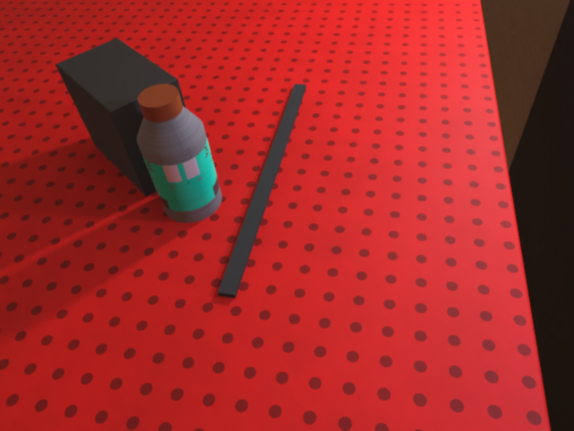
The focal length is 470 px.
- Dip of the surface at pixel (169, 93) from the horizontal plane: 0°
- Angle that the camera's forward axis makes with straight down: 42°
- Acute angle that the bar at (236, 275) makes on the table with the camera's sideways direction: 78°
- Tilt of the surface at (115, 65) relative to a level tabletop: 0°
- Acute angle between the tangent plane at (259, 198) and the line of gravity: 90°
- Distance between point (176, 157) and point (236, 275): 10 cm
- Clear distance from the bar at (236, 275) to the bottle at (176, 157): 3 cm
